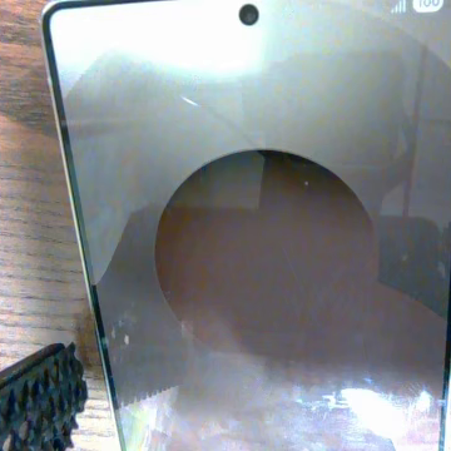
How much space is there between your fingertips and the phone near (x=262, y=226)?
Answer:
Approx. 34 mm.
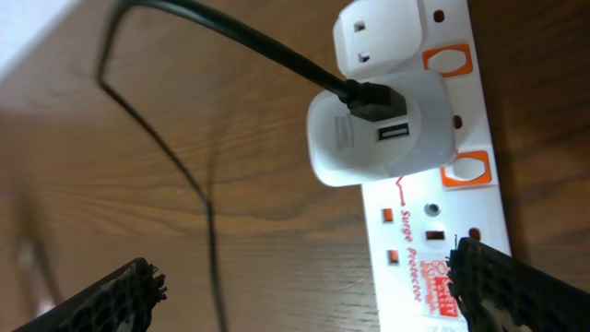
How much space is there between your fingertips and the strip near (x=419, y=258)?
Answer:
Approx. 87 mm.
